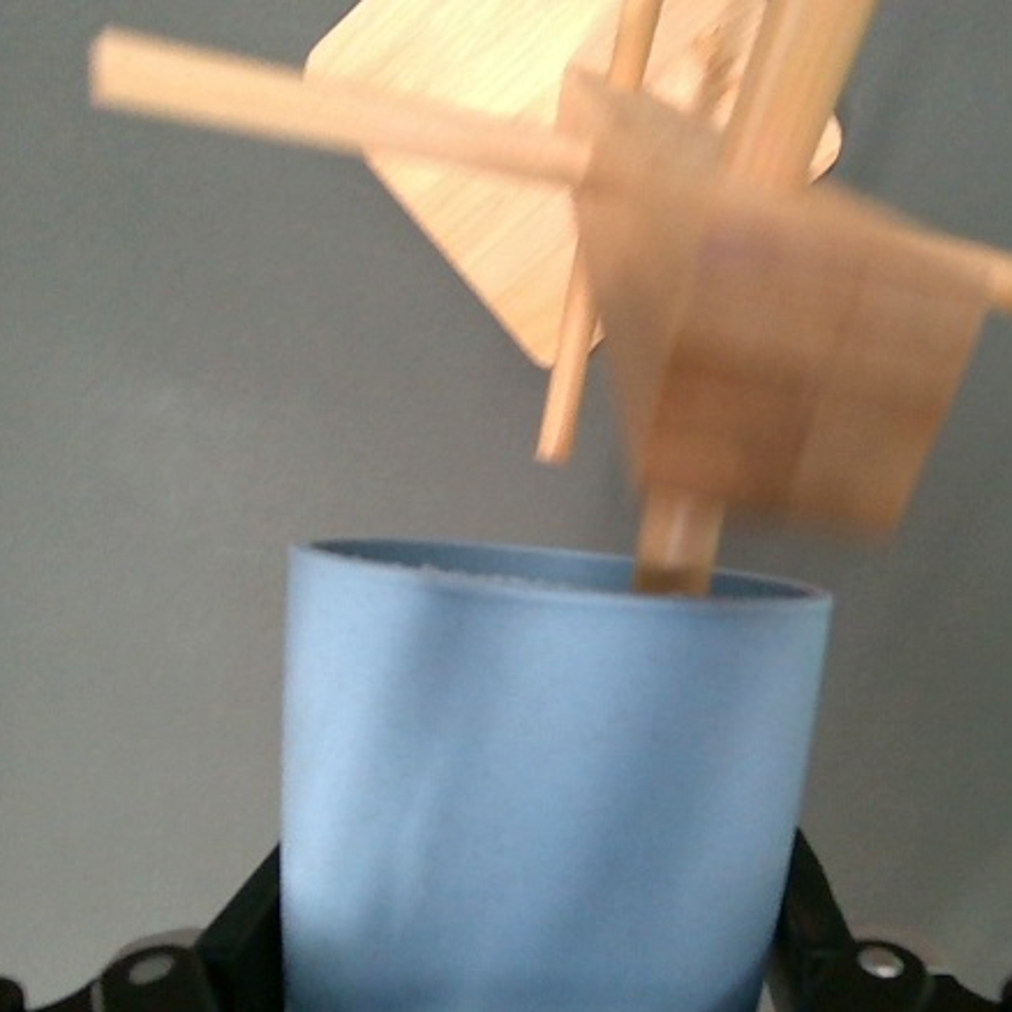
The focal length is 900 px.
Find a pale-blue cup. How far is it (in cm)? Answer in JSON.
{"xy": [544, 761], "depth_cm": 9.5}
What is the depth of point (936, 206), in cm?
39.3
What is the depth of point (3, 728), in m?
0.519
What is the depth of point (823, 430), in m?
0.078
